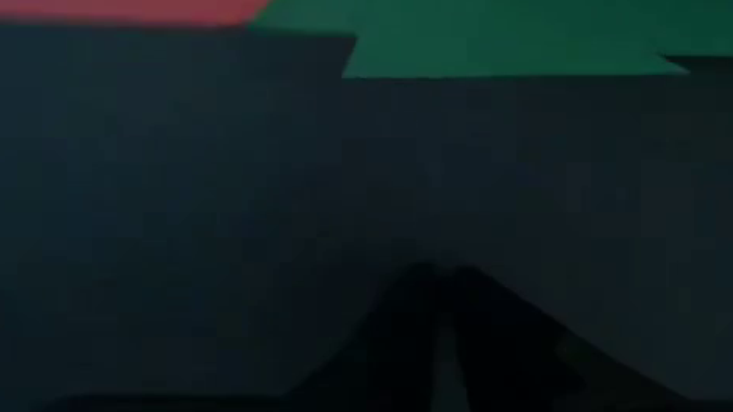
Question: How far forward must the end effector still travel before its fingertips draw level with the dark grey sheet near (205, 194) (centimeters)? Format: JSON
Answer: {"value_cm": 0.5}

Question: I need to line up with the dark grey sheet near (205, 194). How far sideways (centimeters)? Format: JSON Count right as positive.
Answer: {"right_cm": -5.1}

